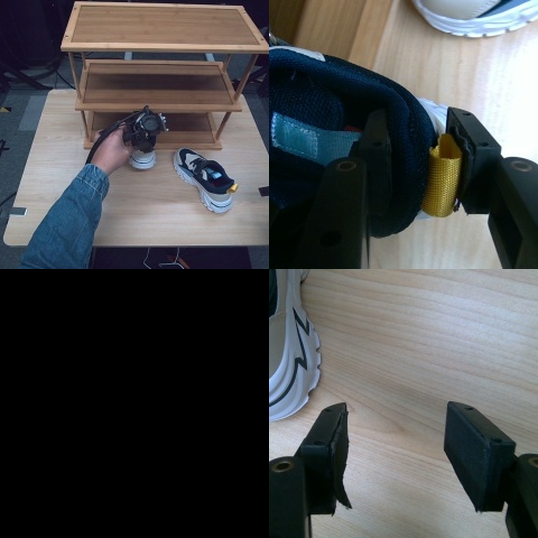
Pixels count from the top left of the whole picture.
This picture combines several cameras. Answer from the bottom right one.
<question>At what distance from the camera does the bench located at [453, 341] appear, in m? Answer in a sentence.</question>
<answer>The distance from the camera to the bench located at [453, 341] is 0.185 m.</answer>
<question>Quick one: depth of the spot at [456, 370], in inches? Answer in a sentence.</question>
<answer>The spot at [456, 370] has a depth from the camera of 7.2 in.</answer>
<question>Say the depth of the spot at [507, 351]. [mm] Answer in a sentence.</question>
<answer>The distance between the lens and the spot at [507, 351] is 183 mm.</answer>
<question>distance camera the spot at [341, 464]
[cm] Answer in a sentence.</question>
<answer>Seen from the camera, the spot at [341, 464] lies at a depth of 8.3 cm.</answer>
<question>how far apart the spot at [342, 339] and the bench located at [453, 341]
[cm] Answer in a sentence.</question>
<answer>The actual distance between the spot at [342, 339] and the bench located at [453, 341] is close to 8.4 cm.</answer>
